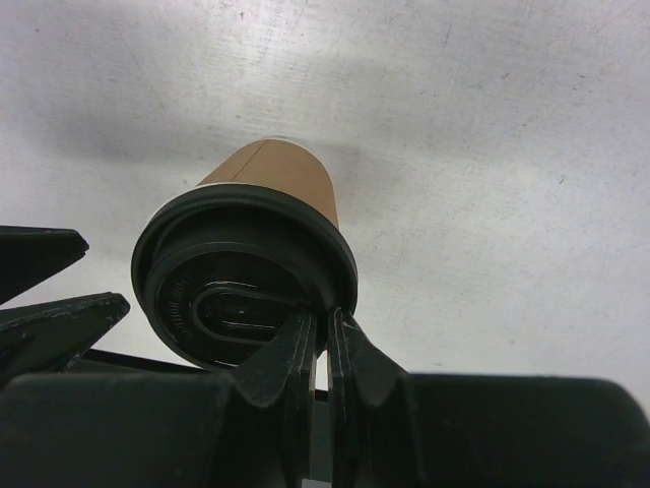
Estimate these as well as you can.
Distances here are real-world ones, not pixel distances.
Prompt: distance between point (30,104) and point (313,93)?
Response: 16.0cm

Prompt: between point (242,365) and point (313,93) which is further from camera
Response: point (313,93)

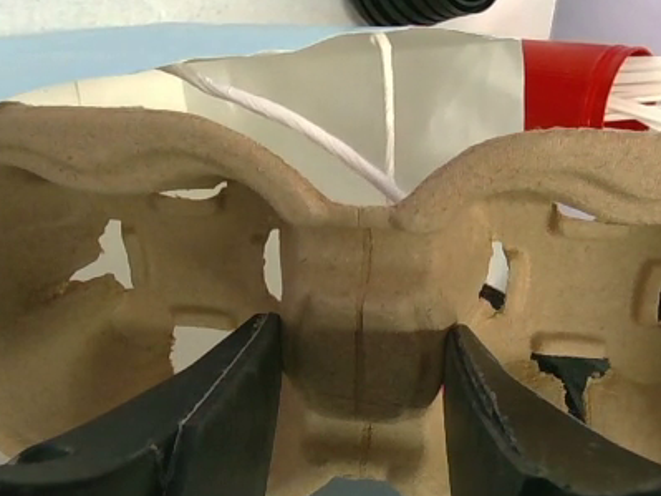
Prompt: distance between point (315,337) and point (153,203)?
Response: 6.3cm

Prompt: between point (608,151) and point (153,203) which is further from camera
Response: point (153,203)

